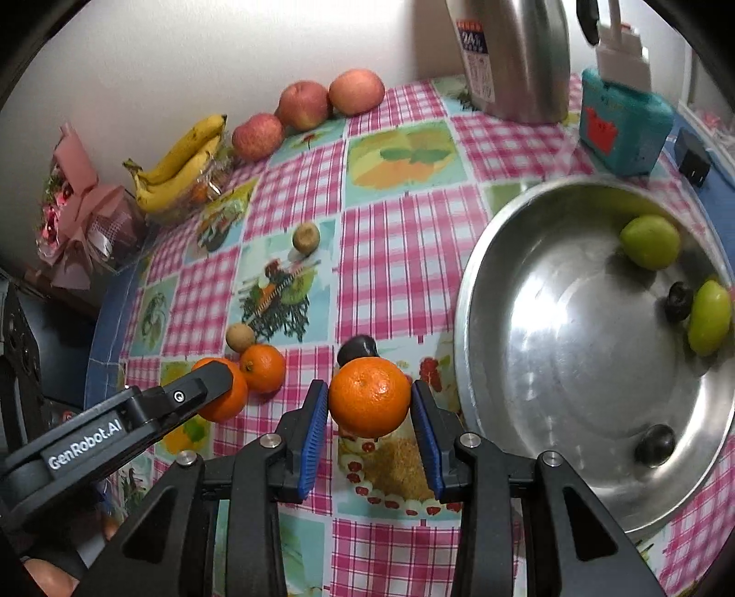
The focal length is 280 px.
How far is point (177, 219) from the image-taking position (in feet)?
1.243

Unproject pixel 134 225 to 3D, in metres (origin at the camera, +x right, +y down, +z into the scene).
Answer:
(-0.511, -0.200, 0.442)

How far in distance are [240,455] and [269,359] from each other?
0.125m

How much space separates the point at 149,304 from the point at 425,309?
40.5 cm

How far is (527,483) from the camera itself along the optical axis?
6.2 cm

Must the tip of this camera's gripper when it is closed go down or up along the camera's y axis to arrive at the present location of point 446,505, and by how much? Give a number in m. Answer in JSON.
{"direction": "down", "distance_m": 0.076}

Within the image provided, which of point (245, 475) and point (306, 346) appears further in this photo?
point (306, 346)

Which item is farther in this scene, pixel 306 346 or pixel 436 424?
pixel 306 346

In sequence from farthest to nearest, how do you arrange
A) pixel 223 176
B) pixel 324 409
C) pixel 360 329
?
pixel 223 176
pixel 360 329
pixel 324 409

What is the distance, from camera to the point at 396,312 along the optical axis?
19.2 cm

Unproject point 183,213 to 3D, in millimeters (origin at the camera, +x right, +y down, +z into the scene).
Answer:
(-302, -170, 372)

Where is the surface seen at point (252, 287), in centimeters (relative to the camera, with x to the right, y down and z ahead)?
(-11.0, -2.7, 25.5)

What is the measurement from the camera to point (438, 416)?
0.300 feet

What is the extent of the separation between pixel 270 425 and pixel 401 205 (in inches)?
8.16

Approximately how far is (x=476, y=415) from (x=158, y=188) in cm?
53.3

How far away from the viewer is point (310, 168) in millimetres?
287

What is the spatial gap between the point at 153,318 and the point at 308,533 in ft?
1.132

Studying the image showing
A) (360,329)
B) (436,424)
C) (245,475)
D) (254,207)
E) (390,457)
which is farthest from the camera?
(254,207)

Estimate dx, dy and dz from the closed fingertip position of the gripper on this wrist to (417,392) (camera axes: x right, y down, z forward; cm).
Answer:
(2.0, -0.5, -1.7)

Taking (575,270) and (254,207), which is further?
(254,207)

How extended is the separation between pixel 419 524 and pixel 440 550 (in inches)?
0.93

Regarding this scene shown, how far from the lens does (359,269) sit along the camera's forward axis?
0.214m

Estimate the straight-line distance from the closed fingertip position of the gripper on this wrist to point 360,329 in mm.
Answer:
73

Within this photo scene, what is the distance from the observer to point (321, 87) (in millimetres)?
294

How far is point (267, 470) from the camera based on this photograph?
6.7 cm

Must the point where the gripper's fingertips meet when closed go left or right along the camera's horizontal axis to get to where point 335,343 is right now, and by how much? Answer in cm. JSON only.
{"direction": "left", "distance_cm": 2.4}

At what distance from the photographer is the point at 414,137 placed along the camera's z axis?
0.819 feet
